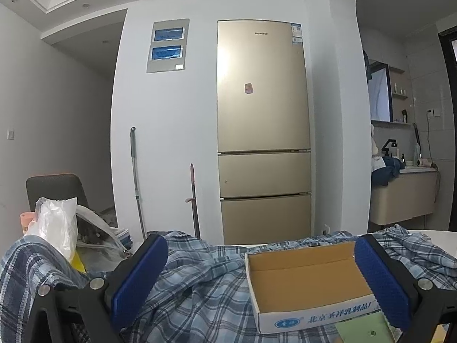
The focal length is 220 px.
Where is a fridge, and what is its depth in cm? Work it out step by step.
Pixel: (262, 97)
Endpoints: (217, 133), (308, 129)
Size in the image = sqrt((308 - 217)**2 + (133 - 129)**2) = 91 px
True size ~ 51.5 cm
Depth = focal length * true size / size in the image = 220 * 51.5 / 91 = 124.5 cm
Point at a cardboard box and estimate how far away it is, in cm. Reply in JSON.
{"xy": [301, 288], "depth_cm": 34.2}
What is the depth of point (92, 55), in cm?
219.6
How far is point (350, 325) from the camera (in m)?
0.21
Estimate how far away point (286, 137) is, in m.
1.25
